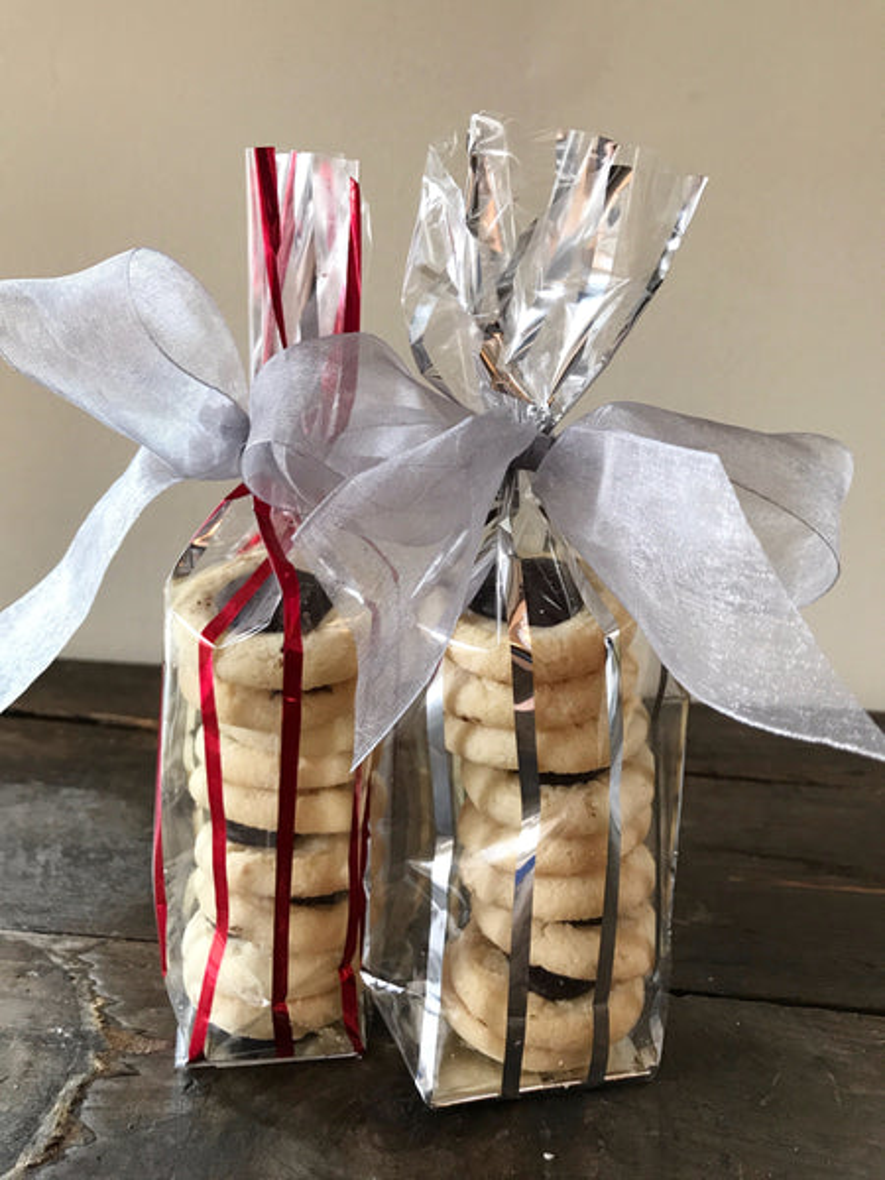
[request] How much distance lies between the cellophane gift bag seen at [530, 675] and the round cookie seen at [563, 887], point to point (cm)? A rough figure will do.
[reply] ~6 centimetres
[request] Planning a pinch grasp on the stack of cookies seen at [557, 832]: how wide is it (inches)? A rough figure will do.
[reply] ~2 inches
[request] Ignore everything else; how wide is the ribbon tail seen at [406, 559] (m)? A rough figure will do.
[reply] ~0.04 metres
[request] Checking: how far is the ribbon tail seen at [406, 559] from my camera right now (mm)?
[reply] ~470 millimetres
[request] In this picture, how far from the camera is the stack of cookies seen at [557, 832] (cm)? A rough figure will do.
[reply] ~50 centimetres
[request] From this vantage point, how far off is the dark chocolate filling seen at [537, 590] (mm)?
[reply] ~502 millimetres
